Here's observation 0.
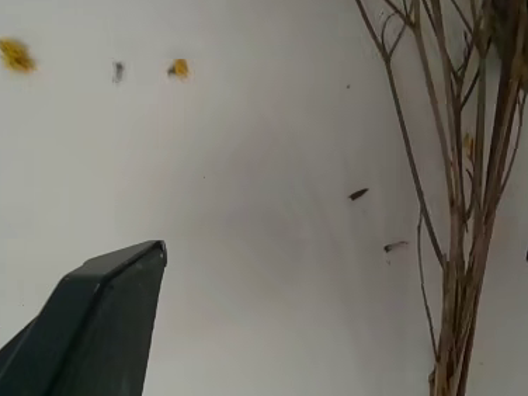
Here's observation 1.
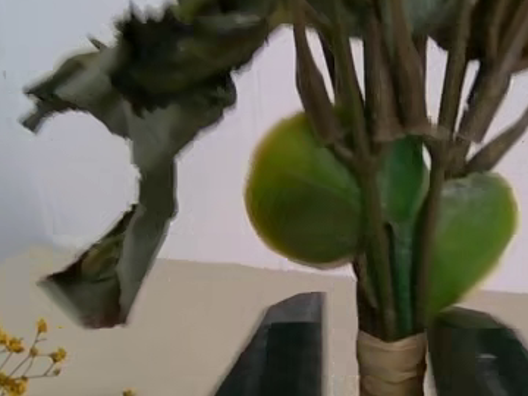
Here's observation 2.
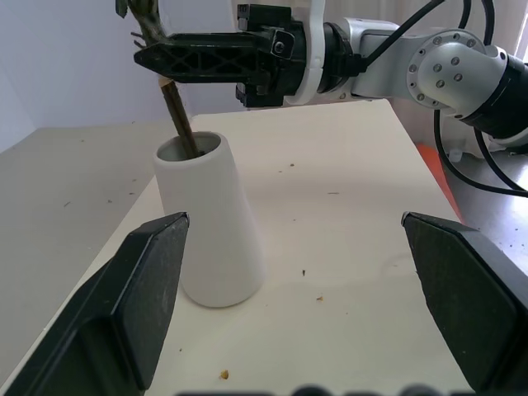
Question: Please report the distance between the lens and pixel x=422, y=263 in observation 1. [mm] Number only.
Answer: 93

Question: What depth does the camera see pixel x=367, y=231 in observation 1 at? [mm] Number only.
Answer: 92

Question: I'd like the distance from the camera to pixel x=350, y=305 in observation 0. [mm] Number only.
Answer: 165

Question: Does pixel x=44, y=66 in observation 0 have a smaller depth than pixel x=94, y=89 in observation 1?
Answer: No

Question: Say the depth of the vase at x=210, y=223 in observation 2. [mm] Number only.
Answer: 234

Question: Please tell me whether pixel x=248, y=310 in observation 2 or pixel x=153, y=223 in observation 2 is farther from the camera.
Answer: pixel x=248, y=310 in observation 2

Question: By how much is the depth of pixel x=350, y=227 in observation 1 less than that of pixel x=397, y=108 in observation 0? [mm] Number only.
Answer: 82

